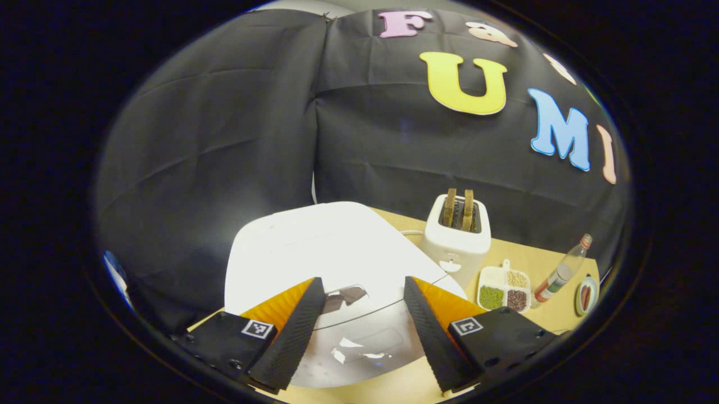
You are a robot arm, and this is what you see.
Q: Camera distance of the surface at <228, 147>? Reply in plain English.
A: Roughly 0.555 m.
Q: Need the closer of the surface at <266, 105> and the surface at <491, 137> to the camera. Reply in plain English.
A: The surface at <491, 137>, it seems.
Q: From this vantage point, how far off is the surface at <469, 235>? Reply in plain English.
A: About 0.285 m from the camera.
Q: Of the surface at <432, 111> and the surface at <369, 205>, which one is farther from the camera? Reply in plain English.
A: The surface at <369, 205> lies farther out.
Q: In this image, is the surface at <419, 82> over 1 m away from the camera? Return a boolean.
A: false
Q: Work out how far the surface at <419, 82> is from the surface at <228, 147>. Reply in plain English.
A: ~0.815 m
